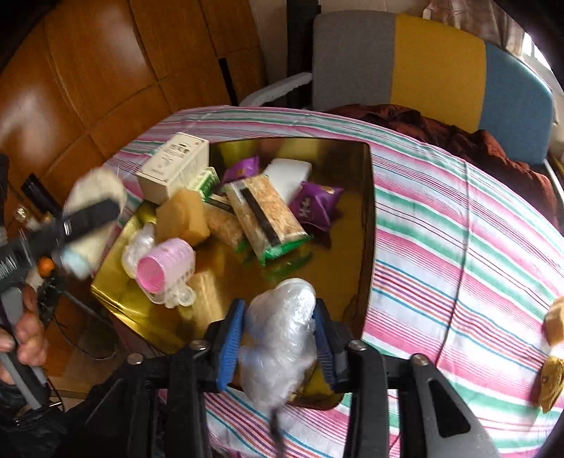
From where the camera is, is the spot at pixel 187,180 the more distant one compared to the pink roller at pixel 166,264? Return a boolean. true
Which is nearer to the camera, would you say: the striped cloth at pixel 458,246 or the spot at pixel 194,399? the spot at pixel 194,399
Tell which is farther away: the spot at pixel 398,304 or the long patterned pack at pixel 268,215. the long patterned pack at pixel 268,215
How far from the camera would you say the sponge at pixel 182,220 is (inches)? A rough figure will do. 8 inches
